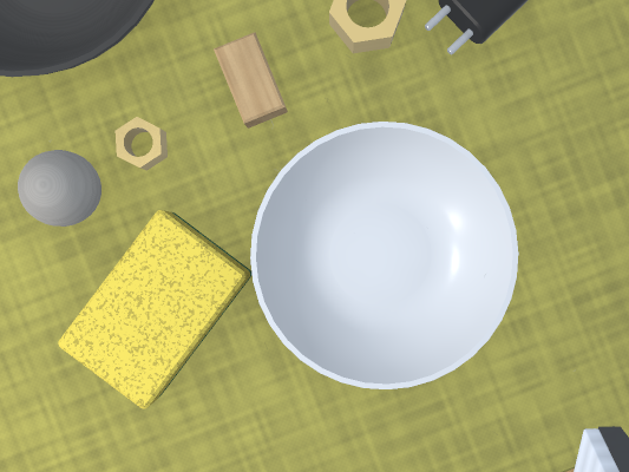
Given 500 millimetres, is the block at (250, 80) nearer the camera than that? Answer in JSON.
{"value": true}
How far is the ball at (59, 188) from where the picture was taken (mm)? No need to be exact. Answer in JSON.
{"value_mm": 334}
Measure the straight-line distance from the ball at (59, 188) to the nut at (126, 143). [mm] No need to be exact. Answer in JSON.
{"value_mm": 50}
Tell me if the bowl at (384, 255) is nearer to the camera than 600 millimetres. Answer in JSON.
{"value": true}
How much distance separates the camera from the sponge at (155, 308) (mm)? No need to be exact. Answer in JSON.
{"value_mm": 346}
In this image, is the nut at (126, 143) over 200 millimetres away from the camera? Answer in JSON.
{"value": true}
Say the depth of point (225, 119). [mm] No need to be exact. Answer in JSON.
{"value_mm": 372}
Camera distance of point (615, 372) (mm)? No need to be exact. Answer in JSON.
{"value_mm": 361}
